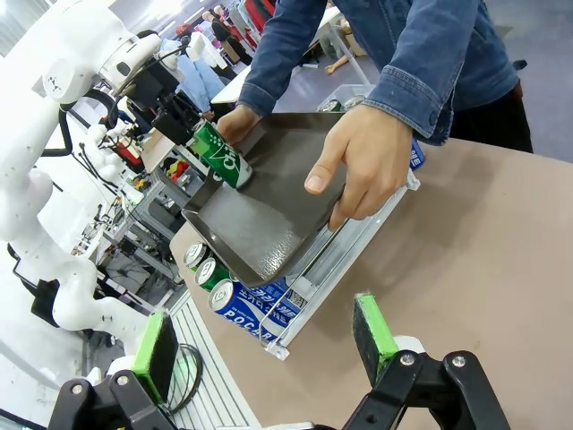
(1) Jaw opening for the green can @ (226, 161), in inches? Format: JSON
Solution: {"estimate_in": 1.9}
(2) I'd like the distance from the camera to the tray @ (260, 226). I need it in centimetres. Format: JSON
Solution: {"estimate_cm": 49.7}
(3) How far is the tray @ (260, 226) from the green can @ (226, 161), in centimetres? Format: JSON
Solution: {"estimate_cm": 13.9}
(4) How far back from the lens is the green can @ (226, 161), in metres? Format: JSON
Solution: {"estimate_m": 0.551}
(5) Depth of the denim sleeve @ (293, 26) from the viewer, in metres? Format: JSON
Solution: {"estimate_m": 0.610}
